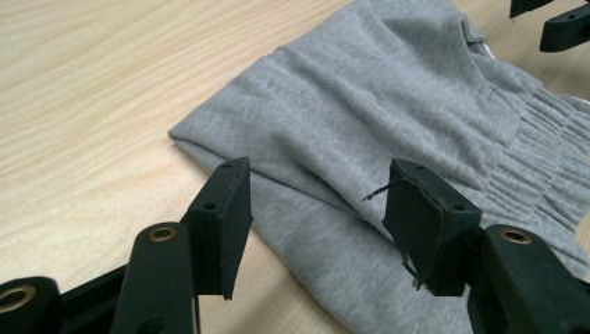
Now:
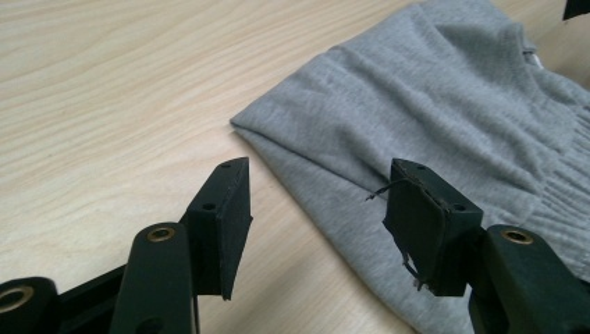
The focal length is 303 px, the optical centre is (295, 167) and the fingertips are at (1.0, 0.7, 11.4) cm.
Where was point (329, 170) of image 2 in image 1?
[270, 179]
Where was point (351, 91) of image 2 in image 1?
[293, 93]
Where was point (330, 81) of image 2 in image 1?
[271, 84]
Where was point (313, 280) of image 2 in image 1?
[260, 295]
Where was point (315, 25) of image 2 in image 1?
[261, 26]
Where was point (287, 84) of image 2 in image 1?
[227, 90]
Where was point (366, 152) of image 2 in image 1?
[305, 158]
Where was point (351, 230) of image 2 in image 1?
[295, 240]
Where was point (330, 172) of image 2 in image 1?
[271, 180]
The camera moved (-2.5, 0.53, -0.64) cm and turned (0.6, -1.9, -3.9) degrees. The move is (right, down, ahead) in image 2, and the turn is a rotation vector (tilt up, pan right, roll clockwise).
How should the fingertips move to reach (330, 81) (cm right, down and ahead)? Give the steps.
In image 1: (271, 84)
Lens distortion: small
With the camera's turn undone = (271, 84) rotated by (-0.6, 1.9, 3.9) degrees = (287, 86)
Parallax in x = 287 − 330 = -43 px
Pixels from centre = 287 − 295 = -8 px
Depth = (focal length × move right − pixels from centre × move ahead) / parallax = (303 × (-2.5) − (-8) × (-0.64)) / (-43) = (-757.5 − 5.12) / (-43) = -762.62 / (-43) = 17.7 cm
Right of the camera = (x − centre x) × depth / focal length = (330 − 295) × 17.7 / 303 = 2.0 cm
Down from the camera = (y − centre y) × depth / focal length = (81 − 167) × 17.7 / 303 = -5.0 cm
Offset = (right, down, depth) − fingertips = (2.0, -5.0, 17.7) − (1.0, 0.7, 11.4) = (1.0, -5.7, 6.3) cm
Would closing now pinch that exact spot? no
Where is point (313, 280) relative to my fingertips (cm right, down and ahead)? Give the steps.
In image 1: (260, 295)
Lens distortion: small
With the camera's turn undone = (260, 295) rotated by (-0.6, 1.9, 3.9) degrees = (261, 296)
Parallax in x = 261 − 313 = -52 px
Pixels from centre = 261 − 295 = -34 px
Depth = (focal length × move right − pixels from centre × move ahead) / parallax = (303 × (-2.5) − (-34) × (-0.64)) / (-52) = (-757.5 − 21.76) / (-52) = -779.26 / (-52) = 15.0 cm
Right of the camera = (x − centre x) × depth / focal length = (313 − 295) × 15.0 / 303 = 0.9 cm
Down from the camera = (y − centre y) × depth / focal length = (280 − 167) × 15.0 / 303 = 5.6 cm
Offset = (right, down, depth) − fingertips = (0.9, 5.6, 15.0) − (1.0, 0.7, 11.4) = (-0.1, 4.9, 3.6) cm
Would closing now pinch that exact spot? no
